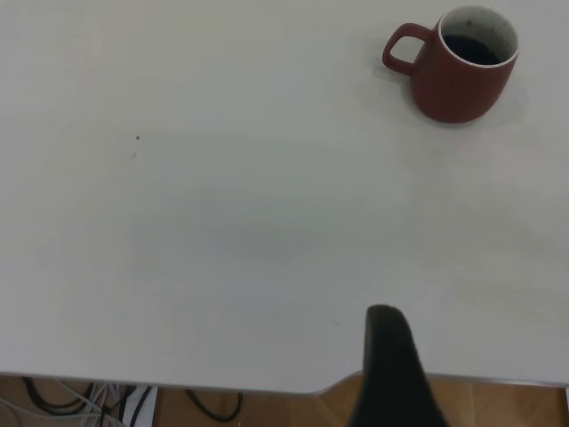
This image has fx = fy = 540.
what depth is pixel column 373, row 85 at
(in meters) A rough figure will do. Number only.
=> 0.59
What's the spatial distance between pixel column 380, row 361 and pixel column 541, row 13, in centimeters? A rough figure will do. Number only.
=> 68
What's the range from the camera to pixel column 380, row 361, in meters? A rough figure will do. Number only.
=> 0.10
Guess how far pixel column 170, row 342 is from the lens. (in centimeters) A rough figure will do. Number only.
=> 46
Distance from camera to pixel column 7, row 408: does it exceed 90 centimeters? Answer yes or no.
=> yes
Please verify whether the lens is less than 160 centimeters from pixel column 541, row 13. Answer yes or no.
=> yes
